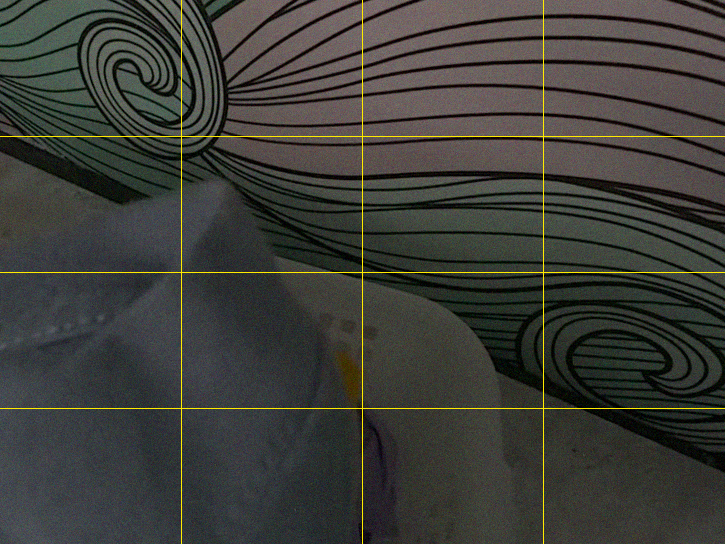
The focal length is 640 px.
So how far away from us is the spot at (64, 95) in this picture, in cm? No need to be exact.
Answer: Measured from the camera, the spot at (64, 95) is 43 cm away.
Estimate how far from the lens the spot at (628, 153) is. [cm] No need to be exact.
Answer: The spot at (628, 153) has a depth from the camera of 34 cm.
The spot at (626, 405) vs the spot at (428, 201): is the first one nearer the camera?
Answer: no
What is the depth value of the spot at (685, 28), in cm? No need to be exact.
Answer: The estimated depth of the spot at (685, 28) from the camera is 28 cm.
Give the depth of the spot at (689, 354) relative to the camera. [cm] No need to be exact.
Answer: In camera coordinates, the spot at (689, 354) has a depth of 43 cm.
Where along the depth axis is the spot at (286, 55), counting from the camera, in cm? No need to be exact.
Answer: The camera depth at the spot at (286, 55) is 35 cm.
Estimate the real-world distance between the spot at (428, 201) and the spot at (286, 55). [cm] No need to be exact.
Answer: A straight line from the spot at (428, 201) to the spot at (286, 55) would be 12 cm long.
